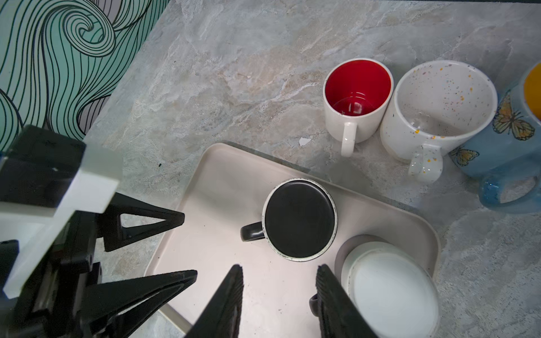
Between point x=280, y=311 and point x=114, y=163, what's the distance in inches? Roughly is fine.
=> 10
Compared with point x=264, y=226, is point x=303, y=86 closer to the camera? (yes/no)
=> no
Depth estimate for point x=88, y=186, please. (in inches) Roughly is fine.
=> 4
